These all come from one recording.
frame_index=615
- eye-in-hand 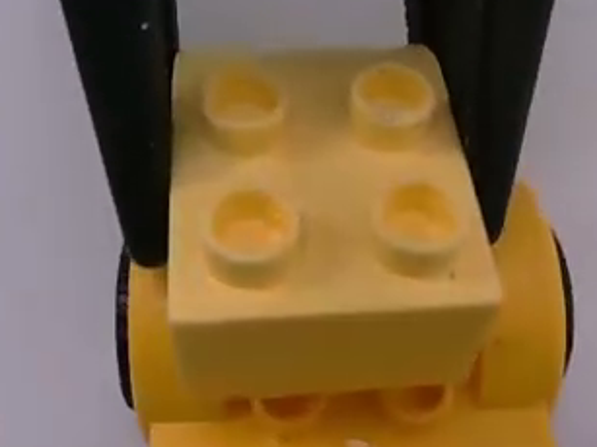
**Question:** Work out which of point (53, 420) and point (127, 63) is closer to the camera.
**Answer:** point (127, 63)

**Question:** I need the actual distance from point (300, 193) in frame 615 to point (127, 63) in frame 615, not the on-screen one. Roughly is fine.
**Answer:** about 2cm

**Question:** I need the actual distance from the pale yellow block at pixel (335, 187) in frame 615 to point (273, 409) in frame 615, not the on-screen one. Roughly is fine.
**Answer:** about 3cm

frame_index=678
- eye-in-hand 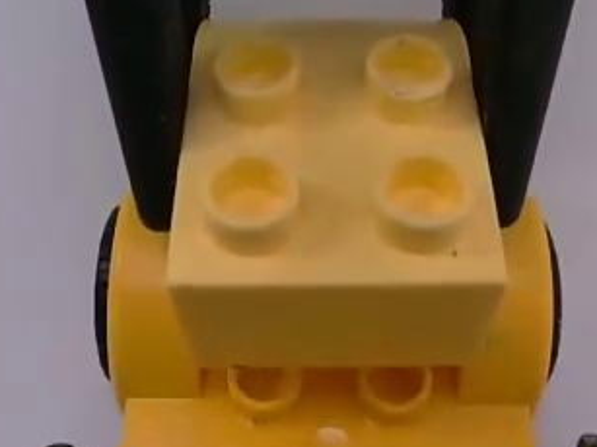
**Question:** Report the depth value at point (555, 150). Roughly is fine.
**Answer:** about 14cm

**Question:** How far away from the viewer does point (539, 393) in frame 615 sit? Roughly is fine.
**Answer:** about 9cm

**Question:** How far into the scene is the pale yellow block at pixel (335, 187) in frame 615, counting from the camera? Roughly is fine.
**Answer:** about 8cm

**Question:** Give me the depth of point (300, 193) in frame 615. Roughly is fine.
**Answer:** about 8cm

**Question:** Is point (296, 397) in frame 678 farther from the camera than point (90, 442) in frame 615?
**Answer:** no

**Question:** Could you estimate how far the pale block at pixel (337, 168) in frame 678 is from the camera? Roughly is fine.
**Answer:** about 8cm

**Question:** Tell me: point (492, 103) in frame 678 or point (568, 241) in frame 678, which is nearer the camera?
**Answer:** point (492, 103) in frame 678

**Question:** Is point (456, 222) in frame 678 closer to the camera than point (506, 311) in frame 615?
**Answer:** yes

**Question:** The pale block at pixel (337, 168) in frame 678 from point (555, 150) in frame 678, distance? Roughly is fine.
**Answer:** about 8cm

